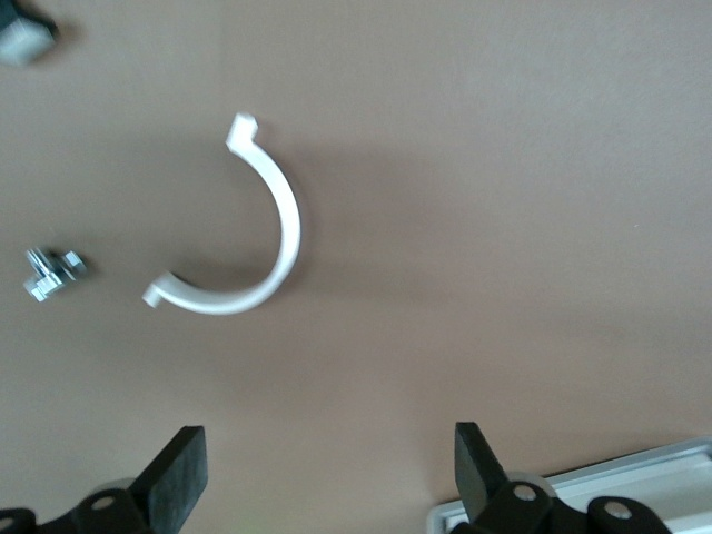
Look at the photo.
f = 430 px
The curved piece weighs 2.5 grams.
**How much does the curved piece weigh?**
It weighs 2.5 grams.

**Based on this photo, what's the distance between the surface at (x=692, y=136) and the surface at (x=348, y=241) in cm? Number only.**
27.2

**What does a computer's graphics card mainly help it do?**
It mainly helps the computer produce images and video for the screen.

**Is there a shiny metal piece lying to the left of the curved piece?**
Yes, a small shiny metal piece lies to its left.

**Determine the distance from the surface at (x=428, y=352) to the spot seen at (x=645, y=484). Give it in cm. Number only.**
23.3

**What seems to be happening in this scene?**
A robotic or hand-held gripper seems to be positioned over some loose parts, perhaps to pick one up.

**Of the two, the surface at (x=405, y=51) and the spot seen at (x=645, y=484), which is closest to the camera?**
surface at (x=405, y=51)

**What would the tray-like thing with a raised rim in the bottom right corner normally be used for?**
Something like that is normally used for holding or sorting items.

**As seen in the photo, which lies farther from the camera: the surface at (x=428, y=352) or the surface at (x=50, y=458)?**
surface at (x=50, y=458)

